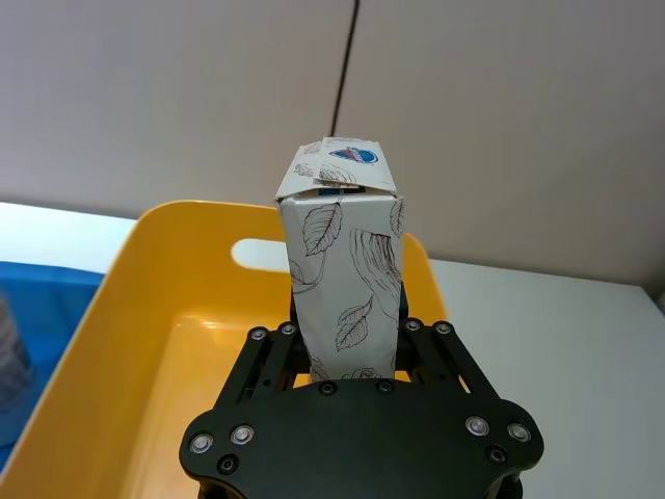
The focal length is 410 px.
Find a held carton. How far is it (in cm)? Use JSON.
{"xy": [344, 238], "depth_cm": 11.7}
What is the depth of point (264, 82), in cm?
35.1
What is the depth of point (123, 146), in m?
0.388
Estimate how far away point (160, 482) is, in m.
0.248
